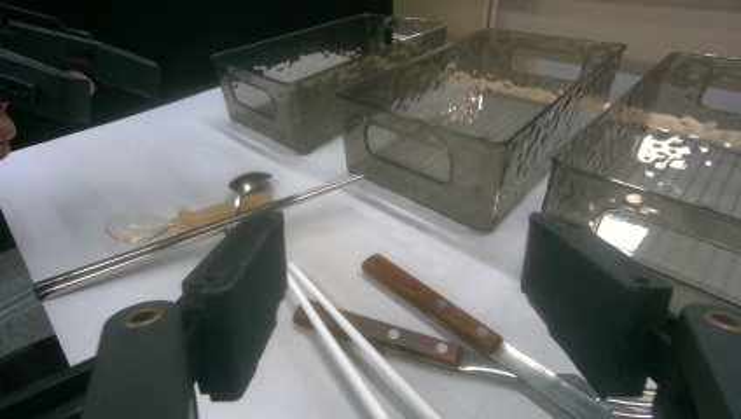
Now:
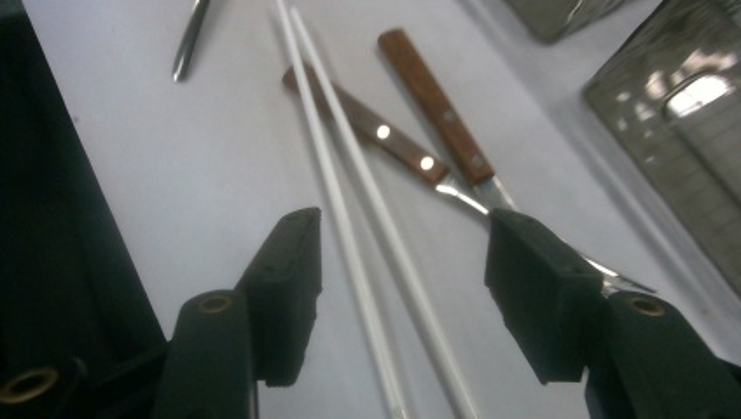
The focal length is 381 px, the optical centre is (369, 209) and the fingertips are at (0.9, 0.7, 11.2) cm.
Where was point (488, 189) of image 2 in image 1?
[503, 353]
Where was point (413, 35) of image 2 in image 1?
[388, 255]
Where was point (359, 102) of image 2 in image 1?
[364, 316]
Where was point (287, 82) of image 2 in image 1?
[297, 320]
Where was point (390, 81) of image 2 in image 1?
[383, 293]
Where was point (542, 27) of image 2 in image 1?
[478, 222]
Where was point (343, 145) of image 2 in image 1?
[363, 358]
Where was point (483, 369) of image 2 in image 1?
out of view
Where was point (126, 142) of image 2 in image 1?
out of view
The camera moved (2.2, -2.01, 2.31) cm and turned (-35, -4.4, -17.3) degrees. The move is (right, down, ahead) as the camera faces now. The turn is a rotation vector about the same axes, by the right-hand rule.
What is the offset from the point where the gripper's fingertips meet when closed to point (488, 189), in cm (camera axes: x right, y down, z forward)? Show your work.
In image 1: (503, 353)
Lens distortion: small
Corrected for the turn = (503, 353) rotated by (35, 4.4, 17.3) degrees = (515, 153)
Parallax in y = 153 - 189 = -36 px
Pixels from centre = 153 - 209 = -56 px
Depth = (focal length × move down - pixels from centre × move ahead) / parallax = (381 × (-2.01) - (-56) × 2.31) / (-36) = (-765.81 - (-129.36)) / (-36) = -636.45 / (-36) = 17.7 cm
Right of the camera = (x - centre x) × depth / focal length = (488 - 369) × 17.7 / 381 = 5.5 cm
Down from the camera = (y - centre y) × depth / focal length = (189 - 209) × 17.7 / 381 = -0.9 cm
Offset = (right, down, depth) - fingertips = (5.5, -0.9, 17.7) - (0.9, 0.7, 11.2) = (4.6, -1.6, 6.5) cm
Would closing now pinch that exact spot? no
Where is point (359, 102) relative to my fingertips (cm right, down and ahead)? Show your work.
In image 1: (364, 316)
Lens distortion: small
Corrected for the turn = (364, 316) rotated by (35, 4.4, 17.3) degrees = (398, 77)
Parallax in x = 398 - 359 = 39 px
Pixels from centre = 398 - 369 = 29 px
Depth = (focal length × move right - pixels from centre × move ahead) / parallax = (381 × 2.2 - 29 × 2.31) / 39 = (838.2 - 66.99) / 39 = 771.21 / 39 = 19.8 cm
Right of the camera = (x - centre x) × depth / focal length = (359 - 369) × 19.8 / 381 = -0.5 cm
Down from the camera = (y - centre y) × depth / focal length = (102 - 209) × 19.8 / 381 = -5.6 cm
Offset = (right, down, depth) - fingertips = (-0.5, -5.6, 19.8) - (0.9, 0.7, 11.2) = (-1.4, -6.3, 8.6) cm
Would closing now pinch that exact spot? no
